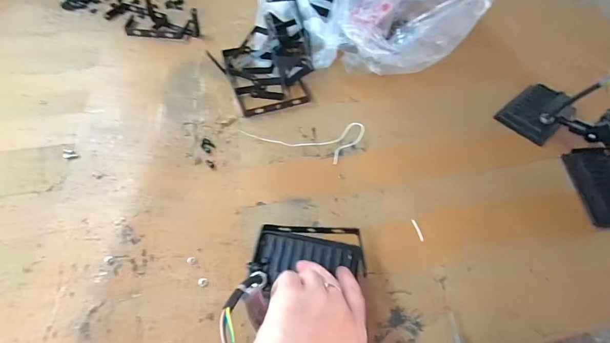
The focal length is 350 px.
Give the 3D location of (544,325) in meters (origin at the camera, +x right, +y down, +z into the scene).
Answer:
(0.232, 0.149, 0.339)

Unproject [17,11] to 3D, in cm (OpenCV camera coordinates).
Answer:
(-53.1, -29.6, 64.6)

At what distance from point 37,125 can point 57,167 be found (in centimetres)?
8.4

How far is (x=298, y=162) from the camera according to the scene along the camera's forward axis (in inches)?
17.96

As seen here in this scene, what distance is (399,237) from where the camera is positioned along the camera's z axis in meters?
0.394

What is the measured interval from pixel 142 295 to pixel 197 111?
26.3cm

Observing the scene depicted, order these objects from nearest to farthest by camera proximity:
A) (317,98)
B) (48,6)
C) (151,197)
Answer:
(151,197)
(317,98)
(48,6)

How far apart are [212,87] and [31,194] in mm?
271

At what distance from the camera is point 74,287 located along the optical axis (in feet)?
1.143

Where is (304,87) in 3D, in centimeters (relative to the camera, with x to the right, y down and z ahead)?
(0.0, -12.9, 53.7)

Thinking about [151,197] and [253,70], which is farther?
[253,70]

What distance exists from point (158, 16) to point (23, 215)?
422 mm

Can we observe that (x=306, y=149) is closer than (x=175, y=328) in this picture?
No

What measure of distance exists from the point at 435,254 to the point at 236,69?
39.8 cm

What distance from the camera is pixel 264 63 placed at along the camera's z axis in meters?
0.557

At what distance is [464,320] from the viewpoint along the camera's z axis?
1.141 feet

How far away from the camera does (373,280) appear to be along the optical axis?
0.364 metres

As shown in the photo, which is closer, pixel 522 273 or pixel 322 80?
pixel 522 273

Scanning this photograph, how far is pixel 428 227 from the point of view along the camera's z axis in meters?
0.400

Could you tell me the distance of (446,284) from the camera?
14.28 inches

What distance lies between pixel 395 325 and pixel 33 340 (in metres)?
0.334

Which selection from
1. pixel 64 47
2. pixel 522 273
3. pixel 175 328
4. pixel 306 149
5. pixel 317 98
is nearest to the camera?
pixel 175 328

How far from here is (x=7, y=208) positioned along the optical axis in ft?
1.325
